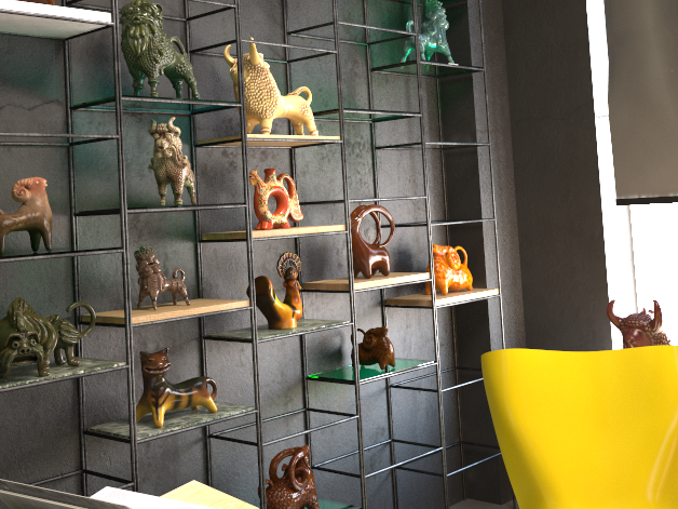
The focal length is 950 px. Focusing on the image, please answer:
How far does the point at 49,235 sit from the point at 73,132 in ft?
1.37

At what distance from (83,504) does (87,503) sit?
0.01 m

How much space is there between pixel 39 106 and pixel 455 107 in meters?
2.13

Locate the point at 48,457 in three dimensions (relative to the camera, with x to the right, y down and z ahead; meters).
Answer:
(-0.88, 0.61, 2.93)

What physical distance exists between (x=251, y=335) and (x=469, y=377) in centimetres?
152

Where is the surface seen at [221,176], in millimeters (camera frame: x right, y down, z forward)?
(-425, -282, 3446)

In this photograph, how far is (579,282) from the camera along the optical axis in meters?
4.40

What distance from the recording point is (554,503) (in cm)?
292

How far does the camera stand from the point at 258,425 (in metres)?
3.20

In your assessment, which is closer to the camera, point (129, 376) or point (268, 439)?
point (129, 376)

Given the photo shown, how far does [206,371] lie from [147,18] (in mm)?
1236

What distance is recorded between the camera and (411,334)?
426 centimetres

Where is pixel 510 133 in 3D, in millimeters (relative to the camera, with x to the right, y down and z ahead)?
(820, -580, 4563)

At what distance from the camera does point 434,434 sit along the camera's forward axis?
4373 mm

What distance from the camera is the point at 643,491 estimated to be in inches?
113

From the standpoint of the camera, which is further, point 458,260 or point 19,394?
point 458,260

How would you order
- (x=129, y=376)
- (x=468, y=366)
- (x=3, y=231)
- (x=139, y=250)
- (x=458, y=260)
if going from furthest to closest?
1. (x=468, y=366)
2. (x=458, y=260)
3. (x=139, y=250)
4. (x=129, y=376)
5. (x=3, y=231)

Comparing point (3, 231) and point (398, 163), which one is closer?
point (3, 231)

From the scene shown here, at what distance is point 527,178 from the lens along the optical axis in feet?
14.9

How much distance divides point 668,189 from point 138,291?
2.29 meters

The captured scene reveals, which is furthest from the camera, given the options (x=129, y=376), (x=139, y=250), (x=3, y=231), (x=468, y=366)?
(x=468, y=366)

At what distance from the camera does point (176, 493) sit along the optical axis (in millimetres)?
2690

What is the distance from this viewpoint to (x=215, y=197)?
11.2 ft
